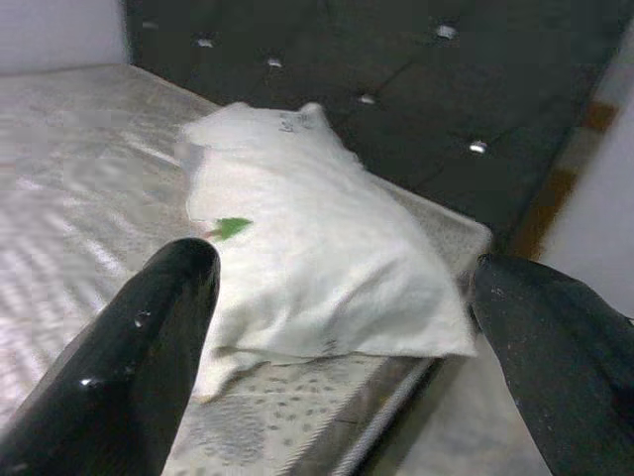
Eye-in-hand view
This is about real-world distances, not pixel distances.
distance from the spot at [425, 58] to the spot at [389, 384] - 62.2 cm
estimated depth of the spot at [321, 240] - 48.7 cm
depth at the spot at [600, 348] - 6.4 cm
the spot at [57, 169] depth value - 80.4 cm
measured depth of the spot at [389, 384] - 55.0 cm
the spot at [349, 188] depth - 57.0 cm
